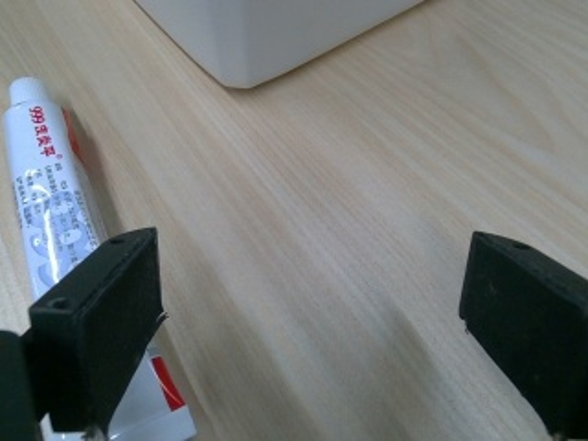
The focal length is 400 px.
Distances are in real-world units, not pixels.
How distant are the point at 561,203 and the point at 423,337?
74 mm

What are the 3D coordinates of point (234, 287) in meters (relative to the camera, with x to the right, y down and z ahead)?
(-0.019, 0.021, 0.124)

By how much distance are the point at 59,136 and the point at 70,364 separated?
0.093m

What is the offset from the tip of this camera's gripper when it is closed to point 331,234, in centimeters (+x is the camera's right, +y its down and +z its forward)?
(1.0, -0.2, 2.2)

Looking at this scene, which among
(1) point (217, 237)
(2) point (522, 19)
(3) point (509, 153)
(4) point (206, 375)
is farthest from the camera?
(2) point (522, 19)

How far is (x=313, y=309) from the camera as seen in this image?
0.401 ft

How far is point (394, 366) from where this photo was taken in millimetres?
115

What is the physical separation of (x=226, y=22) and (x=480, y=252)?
0.105 metres

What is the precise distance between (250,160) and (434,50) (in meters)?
0.102

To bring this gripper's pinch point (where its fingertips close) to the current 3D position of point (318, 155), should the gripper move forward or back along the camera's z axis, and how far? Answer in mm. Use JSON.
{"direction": "forward", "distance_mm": 38}

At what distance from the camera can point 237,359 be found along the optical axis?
11.4 cm

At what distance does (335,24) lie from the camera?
0.160m

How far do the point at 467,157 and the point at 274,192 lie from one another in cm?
7.4

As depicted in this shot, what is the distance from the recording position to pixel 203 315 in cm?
11.9

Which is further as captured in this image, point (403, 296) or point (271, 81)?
point (271, 81)

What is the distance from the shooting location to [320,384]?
0.366 feet

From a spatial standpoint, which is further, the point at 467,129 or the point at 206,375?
the point at 467,129

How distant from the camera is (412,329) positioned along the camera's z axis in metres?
0.121

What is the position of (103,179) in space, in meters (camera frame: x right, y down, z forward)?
(-0.069, -0.015, 0.141)

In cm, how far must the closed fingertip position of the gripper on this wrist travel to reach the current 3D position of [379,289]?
3.2

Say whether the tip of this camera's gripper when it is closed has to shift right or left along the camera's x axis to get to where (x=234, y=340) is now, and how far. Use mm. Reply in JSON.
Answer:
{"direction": "left", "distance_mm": 20}

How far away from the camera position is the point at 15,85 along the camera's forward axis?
0.448 ft

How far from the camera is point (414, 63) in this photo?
17.8 cm

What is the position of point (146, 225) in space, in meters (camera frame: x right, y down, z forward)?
(-0.050, 0.002, 0.133)

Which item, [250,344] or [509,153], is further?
[509,153]

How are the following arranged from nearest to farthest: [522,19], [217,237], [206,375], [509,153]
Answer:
1. [206,375]
2. [217,237]
3. [509,153]
4. [522,19]

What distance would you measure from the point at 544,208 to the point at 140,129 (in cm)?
15.1
